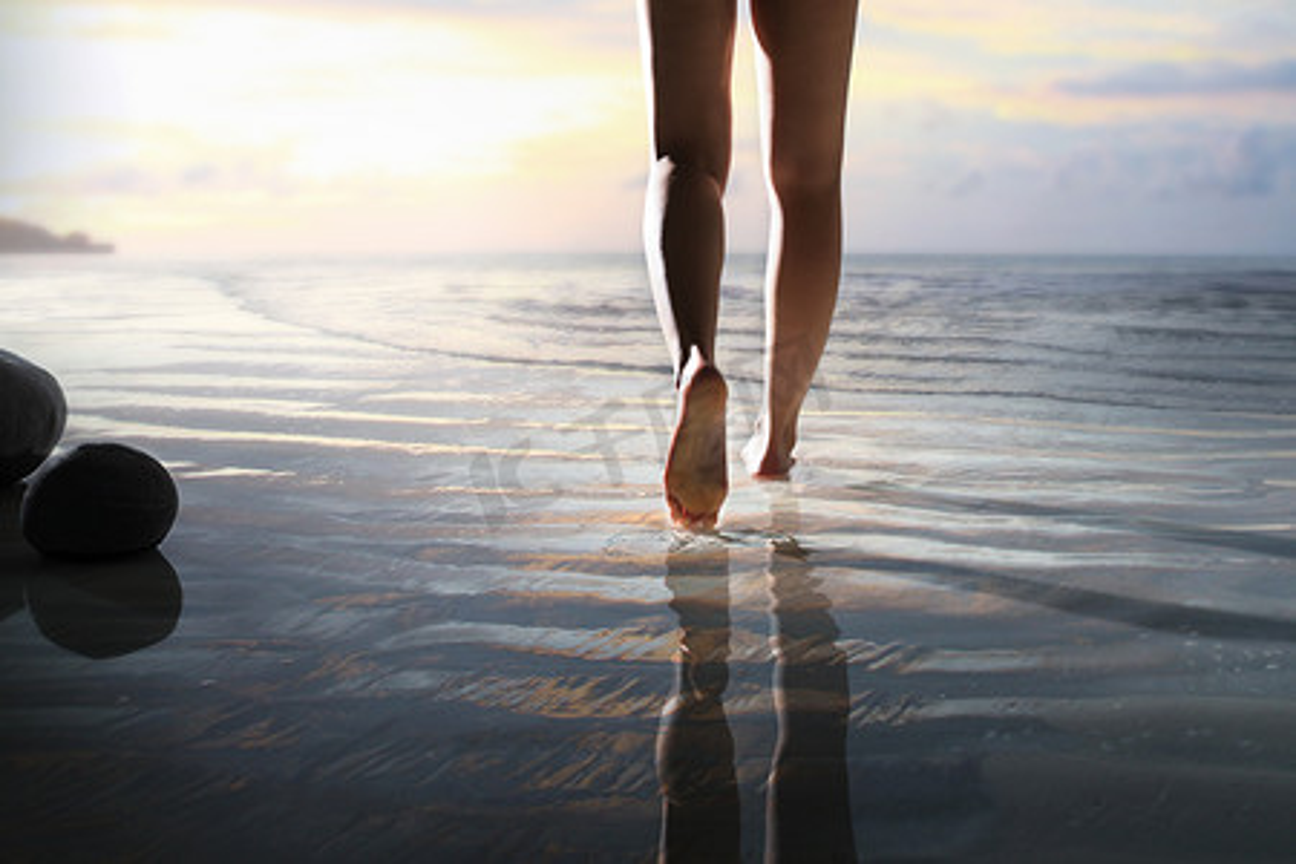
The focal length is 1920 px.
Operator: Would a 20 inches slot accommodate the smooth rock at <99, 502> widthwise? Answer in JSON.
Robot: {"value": true}
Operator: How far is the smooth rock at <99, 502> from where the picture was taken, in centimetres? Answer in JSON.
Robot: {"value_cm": 236.0}
